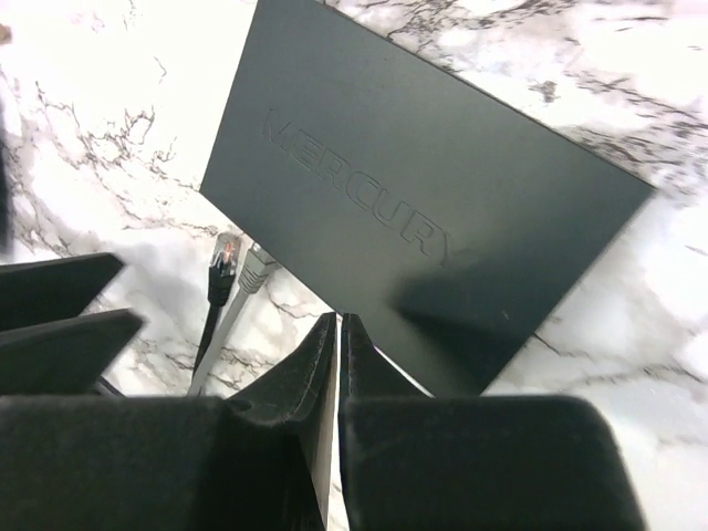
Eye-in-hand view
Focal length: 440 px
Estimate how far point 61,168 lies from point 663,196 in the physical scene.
38.1 centimetres

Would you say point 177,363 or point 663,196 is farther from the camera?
point 177,363

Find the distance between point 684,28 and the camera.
12.4 centimetres

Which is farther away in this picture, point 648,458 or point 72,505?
point 648,458

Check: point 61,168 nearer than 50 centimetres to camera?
yes

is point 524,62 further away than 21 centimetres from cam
no

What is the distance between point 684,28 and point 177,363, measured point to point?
30.8 centimetres

